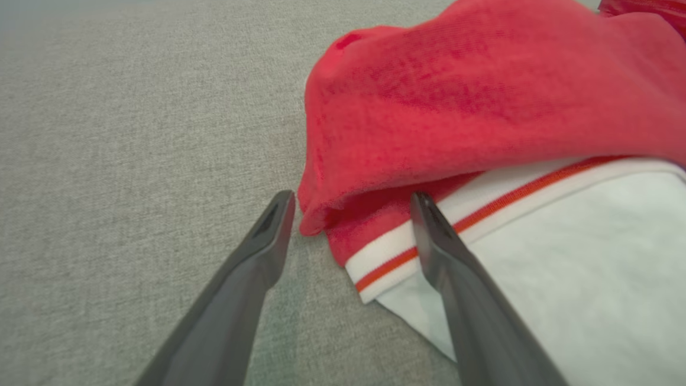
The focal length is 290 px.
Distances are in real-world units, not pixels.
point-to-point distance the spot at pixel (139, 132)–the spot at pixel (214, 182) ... 0.056 m.
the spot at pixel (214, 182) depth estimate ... 0.131 m.
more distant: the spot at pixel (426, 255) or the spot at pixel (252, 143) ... The spot at pixel (252, 143).
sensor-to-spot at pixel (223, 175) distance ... 0.133 m.
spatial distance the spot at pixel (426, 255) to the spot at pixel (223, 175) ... 0.096 m.
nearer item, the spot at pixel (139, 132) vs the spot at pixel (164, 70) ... The spot at pixel (139, 132).
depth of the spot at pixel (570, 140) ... 0.082 m.
